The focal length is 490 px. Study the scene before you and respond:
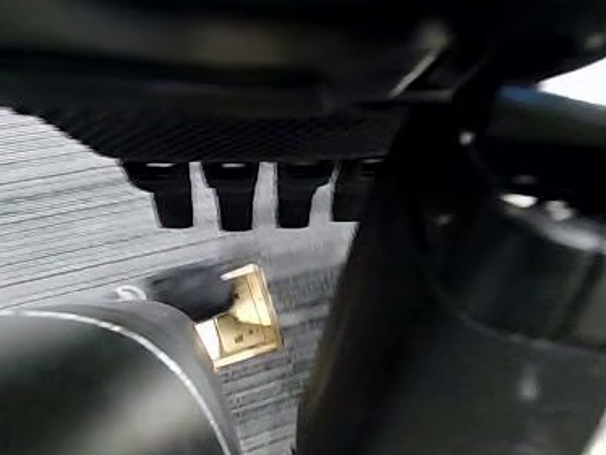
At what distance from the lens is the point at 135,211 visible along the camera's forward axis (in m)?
0.630

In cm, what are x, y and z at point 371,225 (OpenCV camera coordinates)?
(0.9, 0.0, 6.2)

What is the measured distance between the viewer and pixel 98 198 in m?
0.622

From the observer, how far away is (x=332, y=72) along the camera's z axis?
5.4 centimetres

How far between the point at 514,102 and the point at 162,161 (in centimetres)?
6.4

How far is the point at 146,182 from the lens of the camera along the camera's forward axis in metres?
0.132

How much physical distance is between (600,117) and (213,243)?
2.003ft

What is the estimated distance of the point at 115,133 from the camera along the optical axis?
0.264ft

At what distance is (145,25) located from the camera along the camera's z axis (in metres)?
0.050

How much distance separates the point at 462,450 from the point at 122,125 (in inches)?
2.63

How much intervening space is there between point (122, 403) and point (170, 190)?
0.252 feet

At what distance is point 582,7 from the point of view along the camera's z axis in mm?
48

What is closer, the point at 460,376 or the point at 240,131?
the point at 460,376

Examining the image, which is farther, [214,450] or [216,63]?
[214,450]

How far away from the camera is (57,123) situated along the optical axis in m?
0.076

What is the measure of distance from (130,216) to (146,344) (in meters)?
0.566

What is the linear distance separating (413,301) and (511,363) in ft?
0.040

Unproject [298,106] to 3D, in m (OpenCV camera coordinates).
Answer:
(-0.001, -0.014, 0.060)

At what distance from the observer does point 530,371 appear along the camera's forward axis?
0.054 meters

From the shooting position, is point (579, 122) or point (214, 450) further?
point (214, 450)

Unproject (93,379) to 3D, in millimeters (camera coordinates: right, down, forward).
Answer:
(-34, 25, 75)
